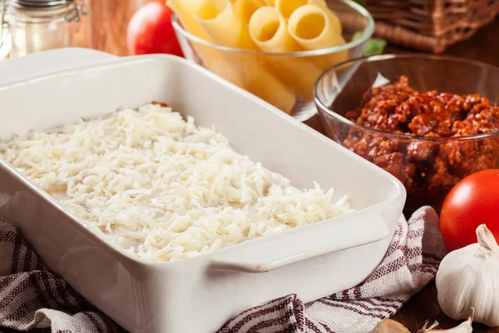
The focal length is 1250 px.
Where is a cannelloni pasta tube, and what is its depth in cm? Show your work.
Position in the image: (283, 42)
Edges: (256, 11), (312, 95)
Span in the image = √((312 - 256)² + (95 - 11)²) = 101 px
Physical span ≈ 6.1 cm
Distance = focal length × physical span / span in the image = 1250 × 6.1 / 101 = 75.5 cm
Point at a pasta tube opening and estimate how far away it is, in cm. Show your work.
Position in the image: (313, 28)
Edges: (292, 14), (338, 44)
Span in the image = √((338 - 292)² + (44 - 14)²) = 55 px
Physical span ≈ 3.3 cm
Distance = focal length × physical span / span in the image = 1250 × 3.3 / 55 = 75.0 cm
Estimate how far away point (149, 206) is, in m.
0.627
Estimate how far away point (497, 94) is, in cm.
75.9
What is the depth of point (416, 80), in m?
0.787
